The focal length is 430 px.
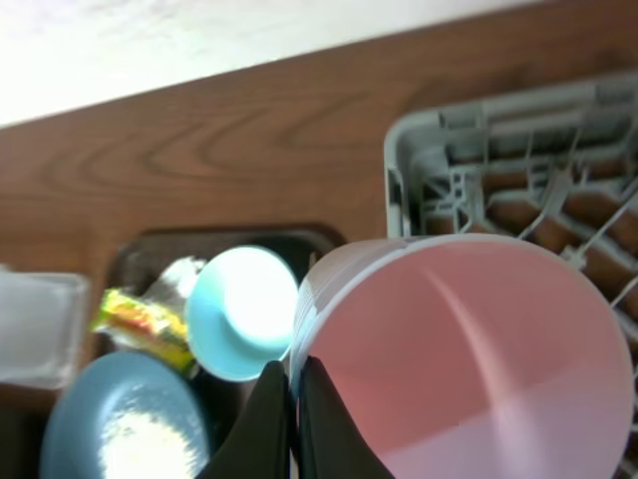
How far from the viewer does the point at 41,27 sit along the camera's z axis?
44.8cm

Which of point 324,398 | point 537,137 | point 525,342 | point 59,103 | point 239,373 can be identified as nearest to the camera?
point 324,398

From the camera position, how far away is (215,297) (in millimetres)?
425

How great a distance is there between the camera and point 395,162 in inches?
12.69

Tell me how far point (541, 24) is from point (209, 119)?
361 millimetres

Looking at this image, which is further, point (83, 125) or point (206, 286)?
point (83, 125)

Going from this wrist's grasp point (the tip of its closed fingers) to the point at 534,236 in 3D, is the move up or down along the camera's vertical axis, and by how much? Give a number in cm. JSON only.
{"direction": "up", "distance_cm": 3.7}

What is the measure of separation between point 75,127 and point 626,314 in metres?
0.687

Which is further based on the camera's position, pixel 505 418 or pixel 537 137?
pixel 537 137

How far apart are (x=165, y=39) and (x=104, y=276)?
293 mm

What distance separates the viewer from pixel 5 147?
66.2 centimetres

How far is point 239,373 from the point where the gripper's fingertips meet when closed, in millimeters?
314

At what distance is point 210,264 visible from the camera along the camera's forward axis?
41.1 centimetres

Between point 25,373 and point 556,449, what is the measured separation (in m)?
0.609

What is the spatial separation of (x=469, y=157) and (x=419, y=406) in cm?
28.6

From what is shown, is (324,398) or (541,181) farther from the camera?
(541,181)

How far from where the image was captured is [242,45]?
18.82 inches

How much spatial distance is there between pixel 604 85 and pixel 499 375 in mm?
241

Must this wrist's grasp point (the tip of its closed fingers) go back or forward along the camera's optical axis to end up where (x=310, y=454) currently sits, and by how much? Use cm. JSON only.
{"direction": "back", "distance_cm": 3.6}

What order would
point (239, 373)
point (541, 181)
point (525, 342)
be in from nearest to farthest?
1. point (525, 342)
2. point (541, 181)
3. point (239, 373)

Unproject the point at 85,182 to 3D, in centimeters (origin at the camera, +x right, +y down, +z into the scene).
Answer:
(-32.6, -7.9, 57.5)

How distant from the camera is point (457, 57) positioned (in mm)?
429

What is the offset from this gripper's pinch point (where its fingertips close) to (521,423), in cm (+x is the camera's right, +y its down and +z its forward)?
(6.6, 1.9, 3.4)

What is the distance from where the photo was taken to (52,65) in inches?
20.18

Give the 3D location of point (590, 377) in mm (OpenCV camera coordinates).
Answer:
(70, 36, 117)

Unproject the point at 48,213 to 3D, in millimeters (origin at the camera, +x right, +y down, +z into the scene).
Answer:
(-388, -37, 587)

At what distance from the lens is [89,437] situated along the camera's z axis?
0.451m
